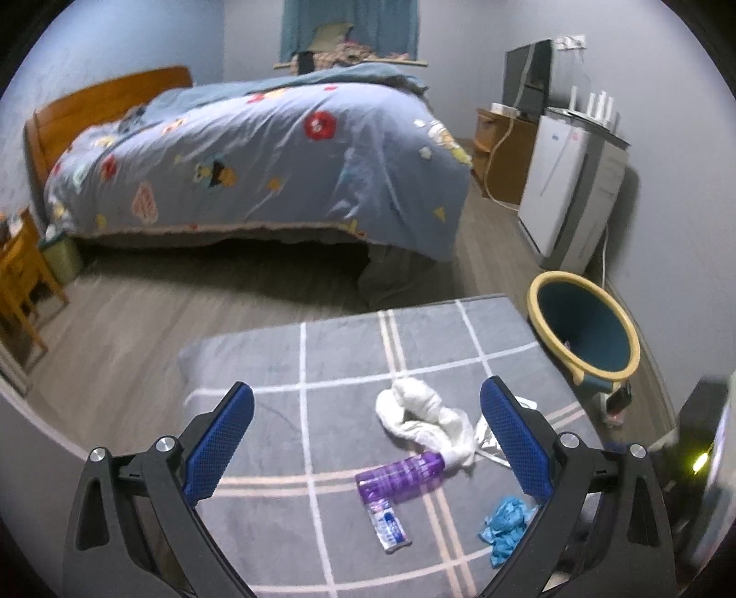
[request] Which is farther out, the white crumpled cloth near (423, 416) or the white appliance near (571, 193)?
a: the white crumpled cloth
b: the white appliance
[reply] b: the white appliance
[request] Which is farther out, the grey checked table near (285, 368) or the blue patterned duvet near (258, 157)?
a: the grey checked table
b: the blue patterned duvet
[reply] b: the blue patterned duvet
[request] Which is farther out, the small blue-white packet near (389, 525) or the spot at (259, 403)?
a: the spot at (259, 403)
b: the small blue-white packet near (389, 525)
[reply] a: the spot at (259, 403)
[request] Which is farther out, the wooden cabinet near (502, 157) or the purple bottle near (399, 476)?
a: the purple bottle
b: the wooden cabinet
[reply] b: the wooden cabinet
[request] Which is farther out, the spot at (212, 401) or the spot at (505, 185)?
a: the spot at (505, 185)
b: the spot at (212, 401)
[reply] a: the spot at (505, 185)
[request] Which is farther out, the spot at (441, 155) or the spot at (491, 469)?
a: the spot at (491, 469)
b: the spot at (441, 155)
[reply] b: the spot at (441, 155)
[request] i need the depth for the spot at (606, 364)
a: 41.6 centimetres
b: 84.9 centimetres
c: 20.4 centimetres
[reply] a: 41.6 centimetres
